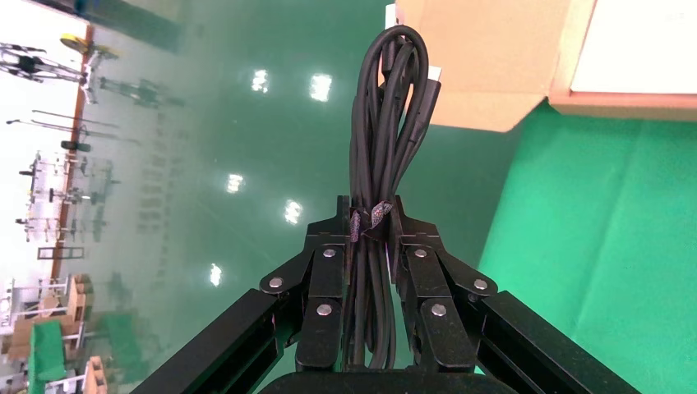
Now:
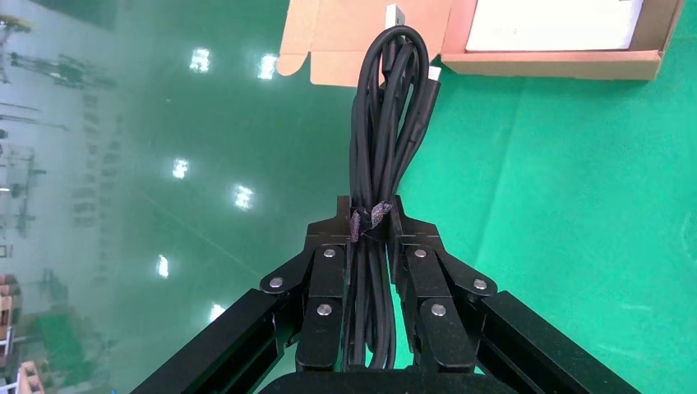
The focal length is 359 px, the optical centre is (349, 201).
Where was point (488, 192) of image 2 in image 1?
[595, 233]
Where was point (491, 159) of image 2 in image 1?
[599, 200]
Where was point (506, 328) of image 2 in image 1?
on the gripper
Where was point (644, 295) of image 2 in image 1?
out of view
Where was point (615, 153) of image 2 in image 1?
out of view
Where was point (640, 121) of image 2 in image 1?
out of view
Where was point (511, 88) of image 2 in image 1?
[623, 127]
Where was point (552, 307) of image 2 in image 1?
[676, 363]
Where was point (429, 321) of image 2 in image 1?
on the gripper
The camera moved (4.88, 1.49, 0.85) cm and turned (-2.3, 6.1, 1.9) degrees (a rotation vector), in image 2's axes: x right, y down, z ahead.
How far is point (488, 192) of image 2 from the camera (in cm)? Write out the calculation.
Same point in image 1: (595, 233)
Lens distortion: small
Corrected for the turn = (595, 233) rotated by (2.3, -6.1, -1.9) degrees = (543, 210)
Disparity in x = 543 − 488 = 55 px
Pixels from centre = 543 − 349 = 194 px
Depth = (focal length × move right − pixels from centre × move ahead) ÷ disparity = (359 × 4.88 − 194 × 0.85) ÷ 55 = (1751.92 − 164.9) ÷ 55 = 1587.02 ÷ 55 = 28.9 cm
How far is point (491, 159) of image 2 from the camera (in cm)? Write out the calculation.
Same point in image 1: (599, 200)
Lens distortion: small
Corrected for the turn = (599, 200) rotated by (2.3, -6.1, -1.9) degrees = (546, 179)
Disparity in x = 546 − 491 = 55 px
Pixels from centre = 546 − 349 = 197 px
Depth = (focal length × move right − pixels from centre × move ahead) ÷ disparity = (359 × 4.88 − 197 × 0.85) ÷ 55 = (1751.92 − 167.45) ÷ 55 = 1584.47 ÷ 55 = 28.8 cm
